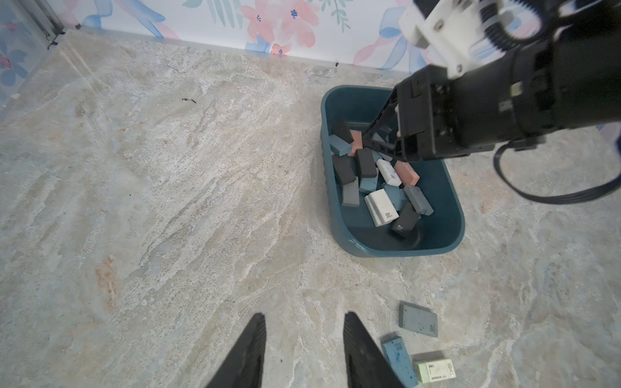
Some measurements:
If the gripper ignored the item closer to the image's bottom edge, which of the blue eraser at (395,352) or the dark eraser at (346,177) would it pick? The dark eraser
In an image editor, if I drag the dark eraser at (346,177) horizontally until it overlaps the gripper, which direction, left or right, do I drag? Left
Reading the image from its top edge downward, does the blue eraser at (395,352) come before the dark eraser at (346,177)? No
